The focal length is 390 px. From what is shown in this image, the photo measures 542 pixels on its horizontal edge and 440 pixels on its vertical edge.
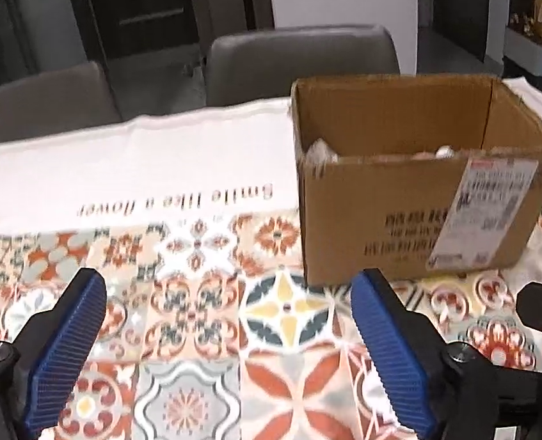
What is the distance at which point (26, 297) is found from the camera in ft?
1.250

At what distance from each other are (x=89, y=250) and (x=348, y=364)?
317 millimetres

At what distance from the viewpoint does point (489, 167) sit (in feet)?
0.881

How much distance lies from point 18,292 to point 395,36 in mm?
1507

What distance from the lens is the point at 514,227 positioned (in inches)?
12.38

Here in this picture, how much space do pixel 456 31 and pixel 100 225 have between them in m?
3.328

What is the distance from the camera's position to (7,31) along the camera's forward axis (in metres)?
1.282

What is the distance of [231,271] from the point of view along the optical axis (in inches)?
15.76

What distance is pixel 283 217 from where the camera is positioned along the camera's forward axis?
456 millimetres

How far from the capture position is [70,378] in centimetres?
8.6

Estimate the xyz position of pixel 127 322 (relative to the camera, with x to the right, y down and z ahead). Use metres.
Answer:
(-0.137, 0.104, 0.358)

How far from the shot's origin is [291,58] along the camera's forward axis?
67.8 cm

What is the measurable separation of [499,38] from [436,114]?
2.571m

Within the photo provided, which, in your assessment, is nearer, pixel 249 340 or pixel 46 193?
pixel 249 340

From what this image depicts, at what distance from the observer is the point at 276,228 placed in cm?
44.3

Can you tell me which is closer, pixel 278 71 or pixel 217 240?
pixel 217 240

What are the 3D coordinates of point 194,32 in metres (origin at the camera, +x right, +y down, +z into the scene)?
(-0.621, -1.569, 2.990)

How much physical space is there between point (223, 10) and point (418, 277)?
1.424m

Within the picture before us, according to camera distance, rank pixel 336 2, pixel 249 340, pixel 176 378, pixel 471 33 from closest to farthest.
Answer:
pixel 176 378 → pixel 249 340 → pixel 336 2 → pixel 471 33

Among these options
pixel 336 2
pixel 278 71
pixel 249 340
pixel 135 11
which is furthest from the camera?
pixel 135 11

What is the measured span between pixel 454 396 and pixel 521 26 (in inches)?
106.40

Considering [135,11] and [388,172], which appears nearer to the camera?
[388,172]

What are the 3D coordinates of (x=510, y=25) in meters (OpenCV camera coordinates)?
(1.629, -1.201, 2.013)
